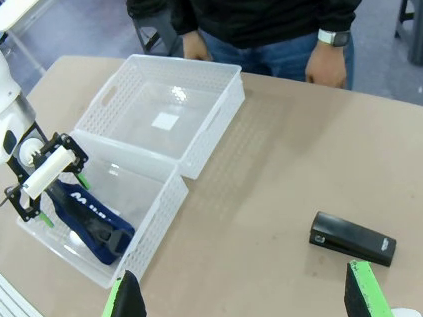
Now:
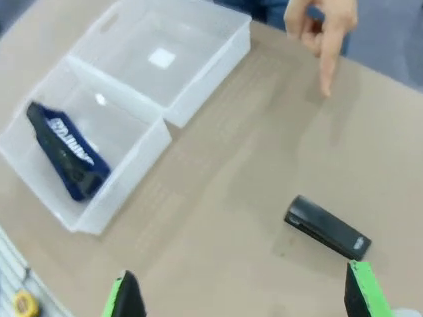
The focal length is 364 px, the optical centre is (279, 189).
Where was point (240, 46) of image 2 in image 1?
[236, 95]
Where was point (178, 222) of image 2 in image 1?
[208, 264]
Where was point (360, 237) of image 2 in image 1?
[385, 238]
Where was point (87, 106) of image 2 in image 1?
[101, 177]
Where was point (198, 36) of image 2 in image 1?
[195, 95]
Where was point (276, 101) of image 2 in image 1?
[279, 138]
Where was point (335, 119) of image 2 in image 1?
[337, 142]
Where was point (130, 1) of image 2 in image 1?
[126, 74]
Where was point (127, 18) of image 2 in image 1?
[125, 90]
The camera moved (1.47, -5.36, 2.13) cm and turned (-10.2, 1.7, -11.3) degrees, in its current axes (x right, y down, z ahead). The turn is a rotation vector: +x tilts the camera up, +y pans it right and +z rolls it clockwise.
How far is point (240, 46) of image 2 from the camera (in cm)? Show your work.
Match in image 1: (236, 95)
Lens distortion: too large to triangulate
Estimated depth ~ 56.3 cm
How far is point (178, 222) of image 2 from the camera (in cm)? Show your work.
Match in image 1: (208, 264)
Lens distortion: small
With the camera's turn undone = (208, 264) rotated by (10.2, -1.7, 11.3) degrees = (191, 183)
Parallax in y = 183 - 222 = -39 px
Pixels from centre = 183 - 189 = -6 px
Depth = (focal length * move down - pixels from centre * move ahead) / parallax = (364 * (-5.36) - (-6) * 2.13) / (-39) = (-1951.04 - (-12.78)) / (-39) = -1938.26 / (-39) = 49.7 cm
